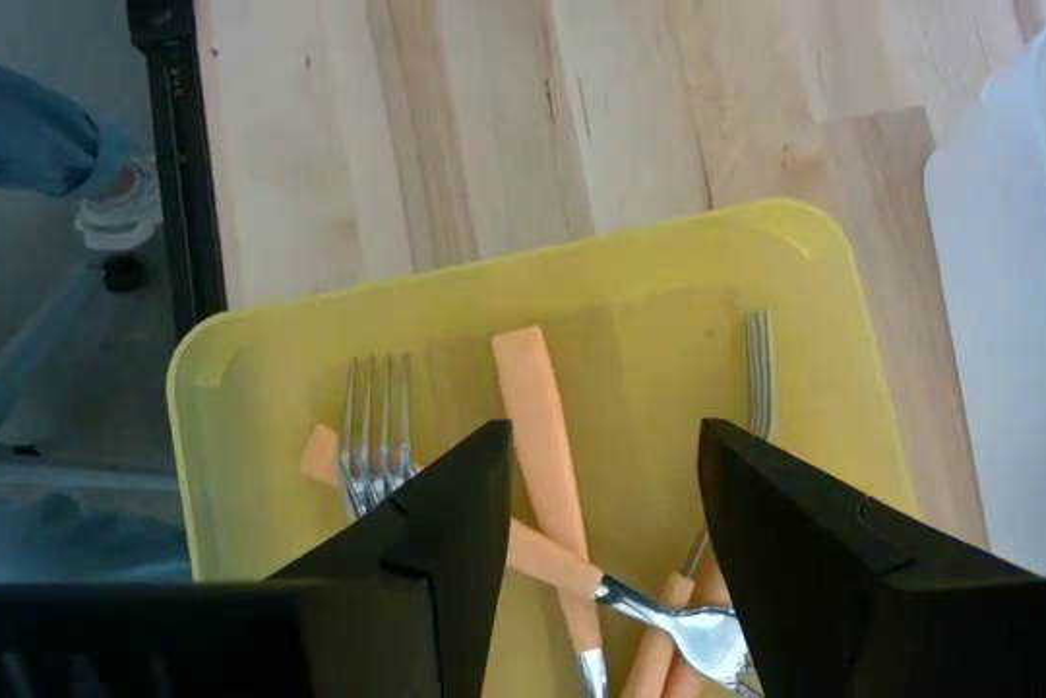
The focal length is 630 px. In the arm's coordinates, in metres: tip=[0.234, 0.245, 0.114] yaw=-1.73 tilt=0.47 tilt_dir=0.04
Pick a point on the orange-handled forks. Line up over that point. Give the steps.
Orange-handled forks: pixel (537, 446)
Where the gripper would land: (623, 430)
Error right in the picture ≈ -0.028 m
Error up in the picture ≈ -0.004 m
Picture right, in the arm's axes = (cos(yaw), sin(yaw)) = (cos(-1.73), sin(-1.73)) = (-0.159, -0.987)
Picture up, in the arm's axes = (-sin(yaw), cos(yaw)) = (0.987, -0.159)
Move = error right × picture right + error up × picture up = -0.028 × (-0.159, -0.987) + (-0.004) × (0.987, -0.159) = (0.001, 0.028) m
Goal = tip + move = (0.234, 0.245) + (0.001, 0.028) = (0.235, 0.273) m
Distance to move = √(0.001² + 0.028²) = 0.028 m
Lined up already (within 0.02 m)? 0.028 ≥ 0.02, so no
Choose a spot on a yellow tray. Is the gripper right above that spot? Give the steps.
Yellow tray: pixel (826, 332)
Where the gripper would land: (623, 430)
Error right in the picture ≈ 0.063 m
Error up in the picture ≈ 0.031 m
Picture right, in the arm's axes = (cos(yaw), sin(yaw)) = (cos(-1.73), sin(-1.73)) = (-0.159, -0.987)
Picture up, in the arm's axes = (-sin(yaw), cos(yaw)) = (0.987, -0.159)
Move = error right × picture right + error up × picture up = 0.063 × (-0.159, -0.987) + 0.031 × (0.987, -0.159) = (0.021, -0.067) m
Goal = tip + move = (0.234, 0.245) + (0.021, -0.067) = (0.255, 0.178) m
Distance to move = √(0.021² + (-0.067)²) = 0.070 m
Lined up (within 0.02 m)? 0.070 ≥ 0.02, so no
